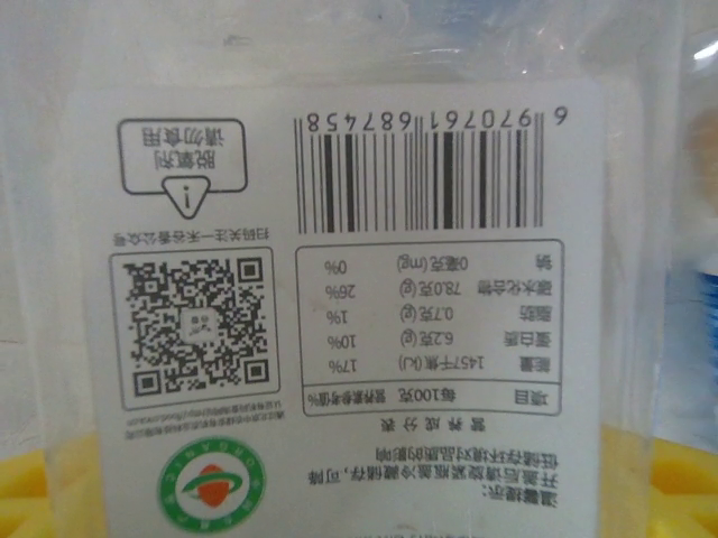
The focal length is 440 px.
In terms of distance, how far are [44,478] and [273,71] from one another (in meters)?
0.107

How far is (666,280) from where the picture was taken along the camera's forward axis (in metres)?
0.136

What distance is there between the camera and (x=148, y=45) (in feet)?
0.391

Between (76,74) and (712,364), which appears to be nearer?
(76,74)

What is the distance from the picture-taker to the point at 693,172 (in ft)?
0.438

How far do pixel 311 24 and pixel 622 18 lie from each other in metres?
0.092

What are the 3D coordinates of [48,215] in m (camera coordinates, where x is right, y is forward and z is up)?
(-0.082, 0.118, 0.015)

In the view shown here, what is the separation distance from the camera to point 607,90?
12.9 centimetres

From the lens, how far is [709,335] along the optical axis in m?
0.137

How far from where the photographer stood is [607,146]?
12.8 centimetres

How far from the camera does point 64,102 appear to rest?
0.118 metres

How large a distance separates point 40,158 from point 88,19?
0.040 meters

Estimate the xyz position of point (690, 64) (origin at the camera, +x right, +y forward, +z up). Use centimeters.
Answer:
(10.2, 13.1, 6.2)

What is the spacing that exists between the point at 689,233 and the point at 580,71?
6.1 centimetres

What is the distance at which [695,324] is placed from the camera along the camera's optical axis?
13.7 cm

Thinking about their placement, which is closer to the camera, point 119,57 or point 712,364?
point 119,57
